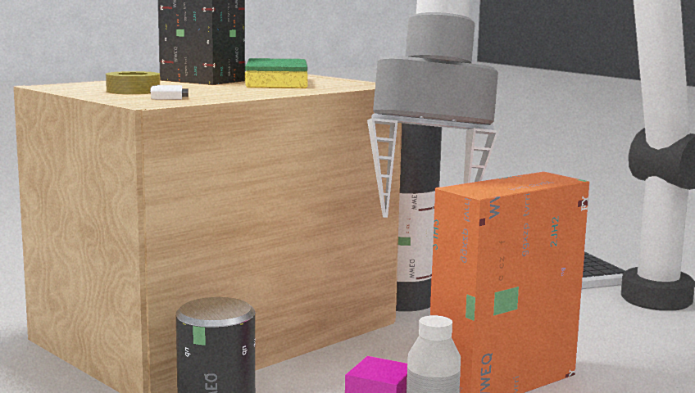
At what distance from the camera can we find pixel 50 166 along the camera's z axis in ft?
3.32

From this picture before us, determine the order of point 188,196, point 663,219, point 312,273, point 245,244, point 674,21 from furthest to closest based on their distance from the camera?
point 663,219, point 674,21, point 312,273, point 245,244, point 188,196

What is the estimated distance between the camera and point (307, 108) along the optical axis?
1.02 m

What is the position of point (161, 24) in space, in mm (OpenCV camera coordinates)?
(-217, -200, 1120)

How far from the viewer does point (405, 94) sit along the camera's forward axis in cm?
96.9

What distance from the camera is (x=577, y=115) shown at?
311.1 centimetres

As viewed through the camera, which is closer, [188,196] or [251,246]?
[188,196]

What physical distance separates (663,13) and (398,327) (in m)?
0.49

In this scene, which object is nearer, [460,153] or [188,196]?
[188,196]

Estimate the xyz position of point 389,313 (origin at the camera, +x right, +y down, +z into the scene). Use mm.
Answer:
(52, 143, 1177)

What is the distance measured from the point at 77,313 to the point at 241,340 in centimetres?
23.1

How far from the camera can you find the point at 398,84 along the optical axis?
0.97 m

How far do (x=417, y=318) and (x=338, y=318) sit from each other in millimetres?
133

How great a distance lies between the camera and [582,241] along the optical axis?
3.290ft

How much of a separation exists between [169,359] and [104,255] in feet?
0.40

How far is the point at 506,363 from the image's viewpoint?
0.96 m

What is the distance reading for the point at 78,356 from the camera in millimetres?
1027

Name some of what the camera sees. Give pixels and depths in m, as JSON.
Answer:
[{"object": "box", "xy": [511, 277], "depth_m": 0.944}, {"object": "bottle", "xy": [433, 359], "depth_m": 0.863}]
